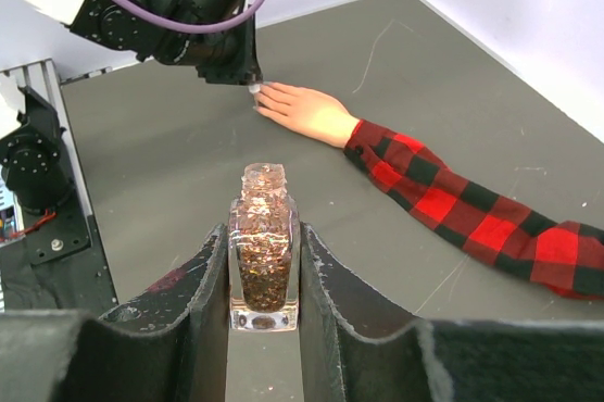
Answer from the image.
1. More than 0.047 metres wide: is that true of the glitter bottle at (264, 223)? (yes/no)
no
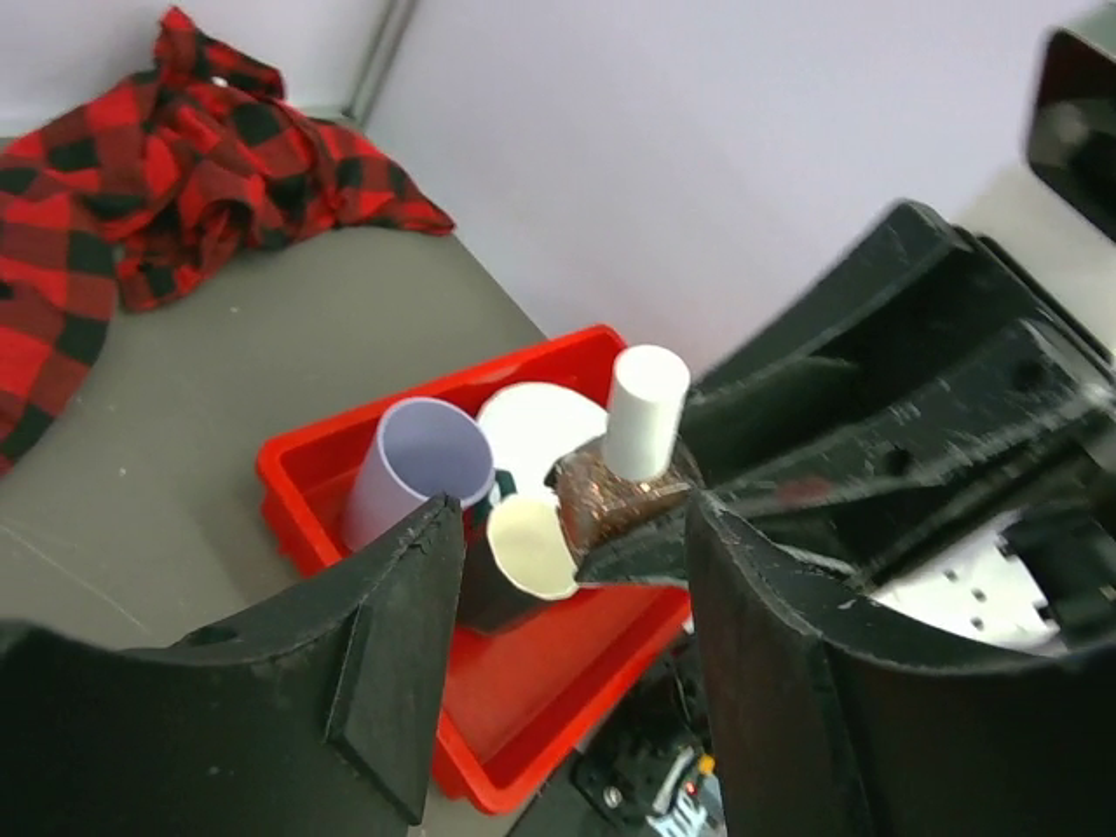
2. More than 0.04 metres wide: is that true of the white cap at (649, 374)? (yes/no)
no
